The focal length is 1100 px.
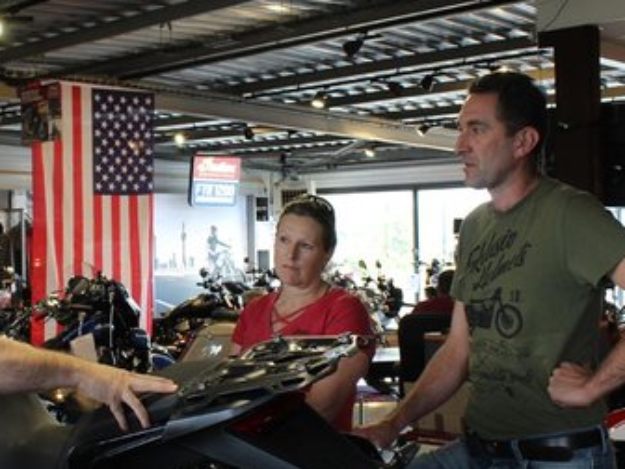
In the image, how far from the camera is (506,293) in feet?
8.35

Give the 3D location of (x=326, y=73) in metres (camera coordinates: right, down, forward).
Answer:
(0.13, -1.60, 11.09)

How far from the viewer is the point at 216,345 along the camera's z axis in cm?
476

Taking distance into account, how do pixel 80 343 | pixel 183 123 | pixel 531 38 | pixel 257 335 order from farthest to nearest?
pixel 183 123 > pixel 531 38 > pixel 80 343 > pixel 257 335

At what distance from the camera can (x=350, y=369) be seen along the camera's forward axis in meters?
2.87

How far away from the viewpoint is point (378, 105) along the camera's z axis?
14064mm

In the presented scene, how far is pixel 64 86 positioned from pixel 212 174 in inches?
208

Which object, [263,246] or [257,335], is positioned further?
[263,246]

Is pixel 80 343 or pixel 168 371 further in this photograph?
pixel 80 343

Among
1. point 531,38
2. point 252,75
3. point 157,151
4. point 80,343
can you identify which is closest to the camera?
point 80,343

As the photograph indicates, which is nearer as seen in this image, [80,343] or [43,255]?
[80,343]

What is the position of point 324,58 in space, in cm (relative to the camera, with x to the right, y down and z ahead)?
(11, -169, 1073)

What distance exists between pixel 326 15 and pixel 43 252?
10.9 feet

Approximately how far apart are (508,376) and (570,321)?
0.19 meters

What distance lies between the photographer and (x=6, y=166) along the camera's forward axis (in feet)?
57.3

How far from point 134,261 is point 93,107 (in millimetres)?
1502

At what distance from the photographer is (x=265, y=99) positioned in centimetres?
1294

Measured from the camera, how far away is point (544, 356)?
2.48m

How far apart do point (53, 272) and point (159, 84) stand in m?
2.66

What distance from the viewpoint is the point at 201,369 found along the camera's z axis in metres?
2.23

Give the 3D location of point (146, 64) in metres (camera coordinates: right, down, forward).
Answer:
(-1.52, -1.55, 9.98)

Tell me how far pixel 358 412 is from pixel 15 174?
10.9 m

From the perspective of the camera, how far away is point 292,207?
3257mm
